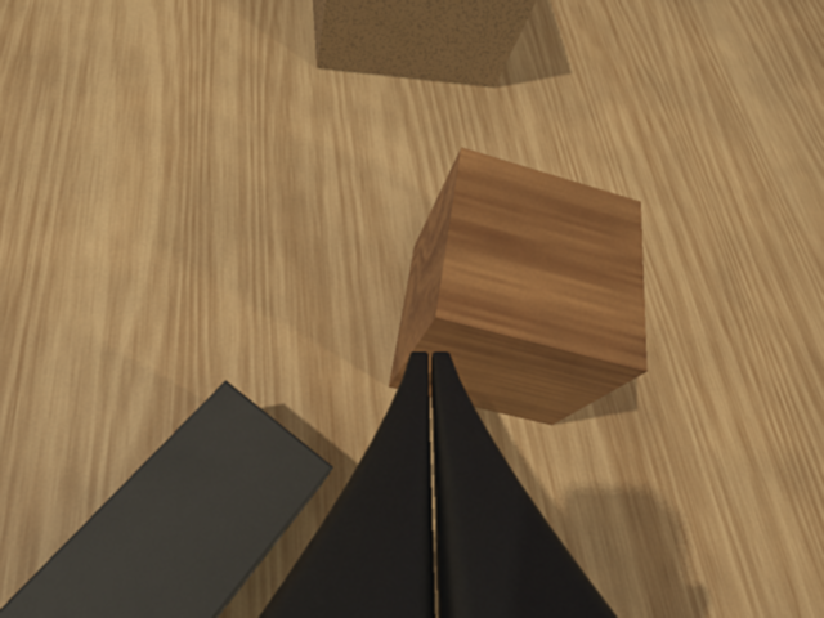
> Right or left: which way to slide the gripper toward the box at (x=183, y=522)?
left
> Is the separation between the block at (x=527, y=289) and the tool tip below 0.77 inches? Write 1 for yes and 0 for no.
0
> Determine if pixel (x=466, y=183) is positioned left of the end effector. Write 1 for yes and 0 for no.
0
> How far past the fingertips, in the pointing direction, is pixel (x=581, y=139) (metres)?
0.166 metres
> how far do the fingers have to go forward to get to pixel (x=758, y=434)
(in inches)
2.0 inches
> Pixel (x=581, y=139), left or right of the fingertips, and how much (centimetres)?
right by 7.5 centimetres
